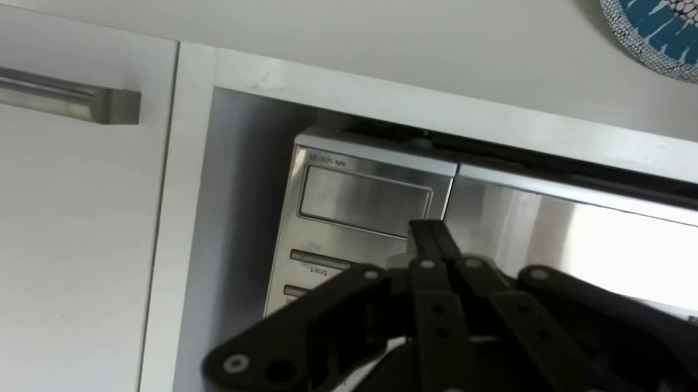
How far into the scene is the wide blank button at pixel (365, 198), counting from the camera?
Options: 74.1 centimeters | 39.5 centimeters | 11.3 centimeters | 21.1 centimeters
21.1 centimeters
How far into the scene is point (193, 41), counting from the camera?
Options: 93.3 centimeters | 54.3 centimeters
54.3 centimeters
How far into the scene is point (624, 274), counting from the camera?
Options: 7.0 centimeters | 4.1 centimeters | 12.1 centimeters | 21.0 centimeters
21.0 centimeters
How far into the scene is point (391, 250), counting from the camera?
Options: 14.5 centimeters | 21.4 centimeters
21.4 centimeters
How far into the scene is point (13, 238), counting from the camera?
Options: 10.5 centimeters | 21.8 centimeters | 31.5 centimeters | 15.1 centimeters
21.8 centimeters
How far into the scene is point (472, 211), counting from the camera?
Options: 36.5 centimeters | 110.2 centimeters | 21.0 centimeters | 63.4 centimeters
21.0 centimeters
